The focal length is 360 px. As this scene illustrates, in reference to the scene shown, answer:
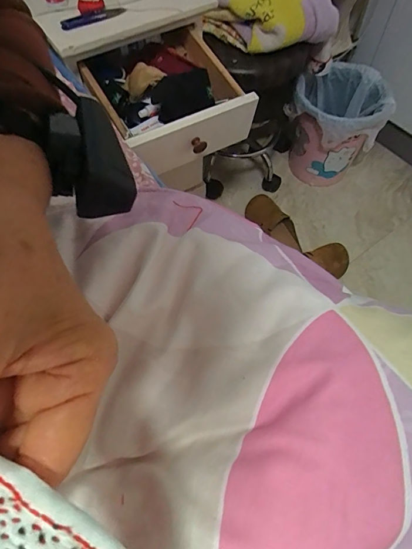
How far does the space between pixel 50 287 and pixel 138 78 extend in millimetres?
621

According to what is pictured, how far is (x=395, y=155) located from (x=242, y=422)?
1.229m

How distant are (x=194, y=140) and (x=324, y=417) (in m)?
0.536

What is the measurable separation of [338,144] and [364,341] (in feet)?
2.900

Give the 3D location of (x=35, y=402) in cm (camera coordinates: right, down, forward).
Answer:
(-6.3, 4.7, 13.4)

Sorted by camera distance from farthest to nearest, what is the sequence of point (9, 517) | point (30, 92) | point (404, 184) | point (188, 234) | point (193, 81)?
point (404, 184), point (193, 81), point (188, 234), point (30, 92), point (9, 517)

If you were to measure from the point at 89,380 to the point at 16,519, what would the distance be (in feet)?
0.150

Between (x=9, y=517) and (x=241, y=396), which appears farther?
(x=241, y=396)

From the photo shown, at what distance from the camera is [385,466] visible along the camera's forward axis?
0.191m

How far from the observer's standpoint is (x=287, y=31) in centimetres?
72.9

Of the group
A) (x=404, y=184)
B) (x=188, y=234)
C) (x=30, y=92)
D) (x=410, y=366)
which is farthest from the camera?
(x=404, y=184)

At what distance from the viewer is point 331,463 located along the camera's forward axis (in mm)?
188

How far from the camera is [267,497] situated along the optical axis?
0.183 m

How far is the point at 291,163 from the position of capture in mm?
1120

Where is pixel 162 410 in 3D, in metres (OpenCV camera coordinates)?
(-0.028, 0.088, 0.232)

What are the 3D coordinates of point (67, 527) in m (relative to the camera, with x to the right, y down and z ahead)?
(-0.043, 0.079, 0.113)

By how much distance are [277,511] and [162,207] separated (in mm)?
217

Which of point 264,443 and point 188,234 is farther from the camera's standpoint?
point 188,234

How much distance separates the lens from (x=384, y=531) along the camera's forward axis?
18.6cm

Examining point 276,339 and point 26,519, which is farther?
point 276,339

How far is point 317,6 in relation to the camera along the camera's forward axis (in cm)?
70.8

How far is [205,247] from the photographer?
0.893ft

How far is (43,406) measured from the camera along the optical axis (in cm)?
13.3
